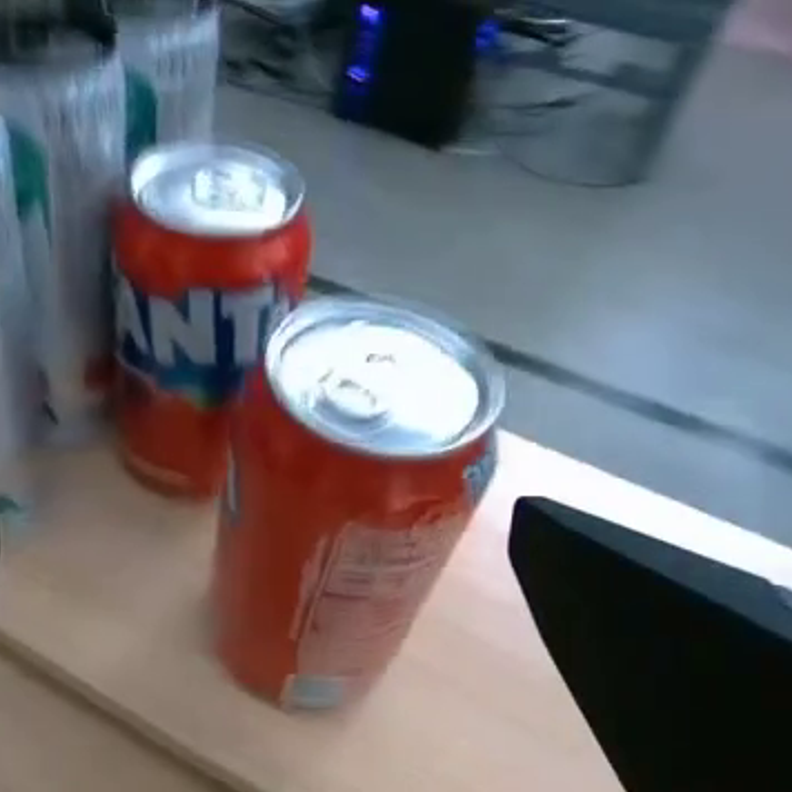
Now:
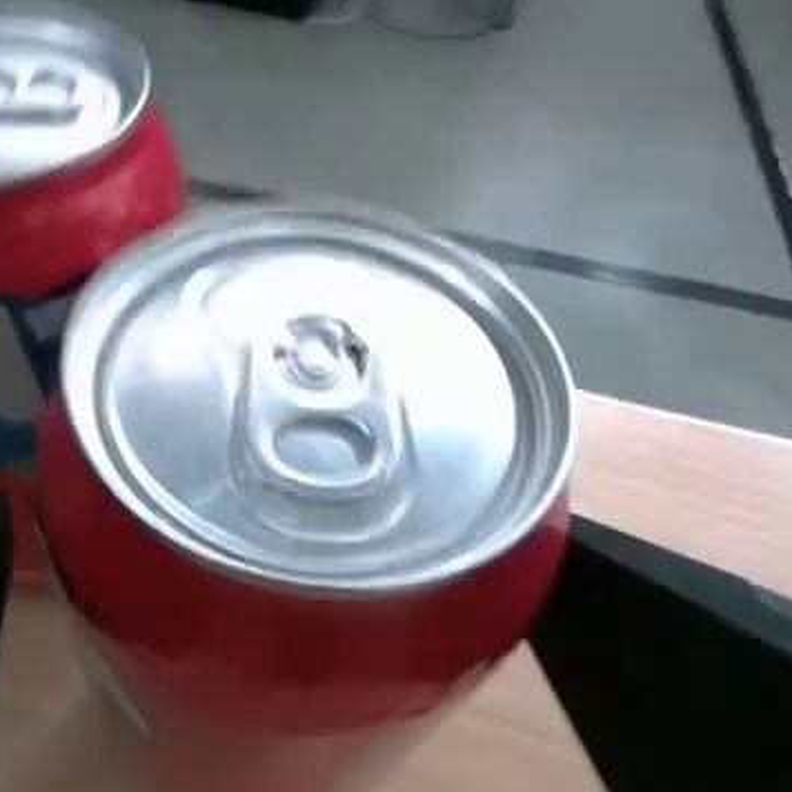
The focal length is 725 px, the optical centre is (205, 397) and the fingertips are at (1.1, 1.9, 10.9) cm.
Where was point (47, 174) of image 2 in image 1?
[243, 235]
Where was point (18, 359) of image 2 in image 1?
[209, 325]
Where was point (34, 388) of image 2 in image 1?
[212, 344]
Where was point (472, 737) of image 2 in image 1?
[449, 637]
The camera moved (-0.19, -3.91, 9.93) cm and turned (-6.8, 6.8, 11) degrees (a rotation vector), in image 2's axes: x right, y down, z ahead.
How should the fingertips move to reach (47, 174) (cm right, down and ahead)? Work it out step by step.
Match in image 1: (243, 235)
Lens distortion: small
Without the rotation = (243, 235) rotated by (6.8, -6.8, -11) degrees = (116, 145)
Parallax in x = 116 − 47 = 69 px
Pixels from centre = 116 − 205 = -89 px
Depth = (focal length × move right − pixels from centre × move ahead) ÷ parallax = (725 × (-0.19) − (-89) × 9.93) ÷ 69 = (-137.75 − (-883.77)) ÷ 69 = 746.02 ÷ 69 = 10.8 cm
Right of the camera = (x − centre x) × depth ÷ focal length = (47 − 205) × 10.8 ÷ 725 = -2.4 cm
Down from the camera = (y − centre y) × depth ÷ focal length = (174 − 397) × 10.8 ÷ 725 = -3.3 cm
From the fingertips = (right, down, depth) − fingertips = (-2.4, -3.3, 10.8) − (1.1, 1.9, 10.9) = (-3.5, -5.2, -0.1) cm
Between the fingers? no
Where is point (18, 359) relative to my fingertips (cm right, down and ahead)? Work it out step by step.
Match in image 1: (209, 325)
Lens distortion: small
Without the rotation = (209, 325) rotated by (6.8, -6.8, -11) degrees = (100, 245)
Parallax in y = 245 − 359 = -114 px
Pixels from centre = 245 − 397 = -152 px
Depth = (focal length × move down − pixels from centre × move ahead) ÷ parallax = (725 × (-3.91) − (-152) × 9.93) ÷ (-114) = (-2834.75 − (-1509.36)) ÷ (-114) = -1325.39 ÷ (-114) = 11.6 cm
Right of the camera = (x − centre x) × depth ÷ focal length = (18 − 205) × 11.6 ÷ 725 = -3.0 cm
Down from the camera = (y − centre y) × depth ÷ focal length = (359 − 397) × 11.6 ÷ 725 = -0.6 cm
From the fingertips = (right, down, depth) − fingertips = (-3.0, -0.6, 11.6) − (1.1, 1.9, 10.9) = (-4.1, -2.5, 0.7) cm
Between the fingers? no
